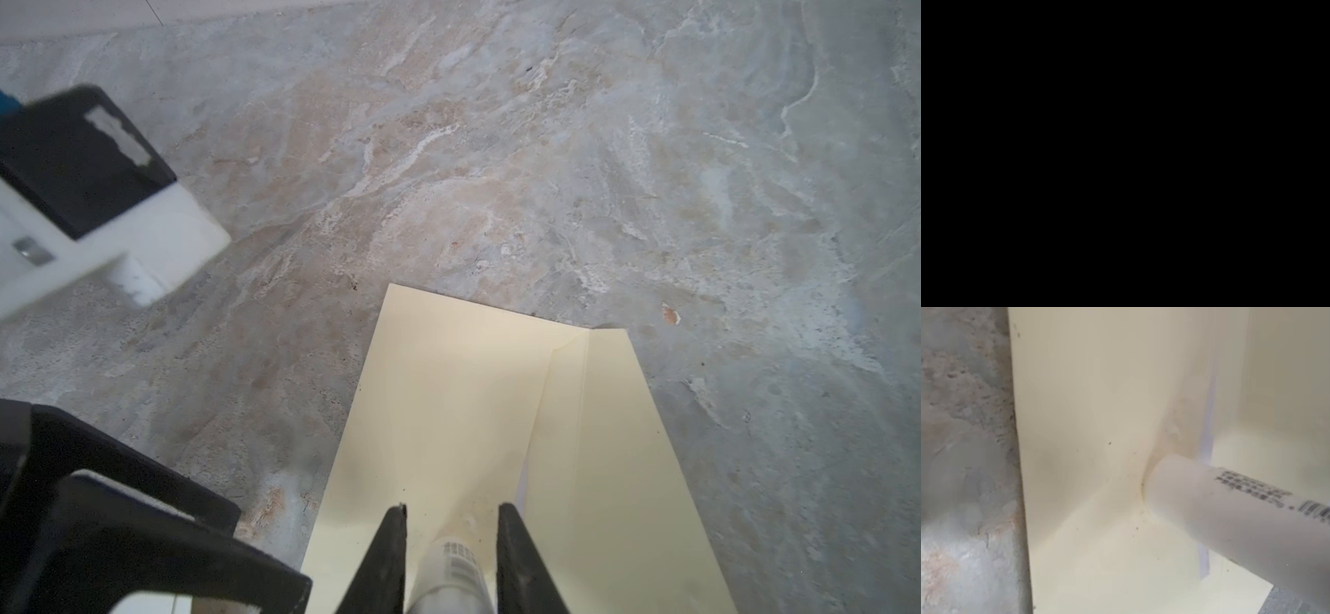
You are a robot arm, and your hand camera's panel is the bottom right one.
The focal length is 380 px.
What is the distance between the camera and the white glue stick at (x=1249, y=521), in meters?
0.122
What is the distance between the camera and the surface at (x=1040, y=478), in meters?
0.111
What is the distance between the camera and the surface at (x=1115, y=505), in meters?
0.136
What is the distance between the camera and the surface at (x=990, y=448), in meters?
0.098
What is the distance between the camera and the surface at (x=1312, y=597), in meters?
0.113
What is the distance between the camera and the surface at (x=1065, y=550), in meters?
0.127
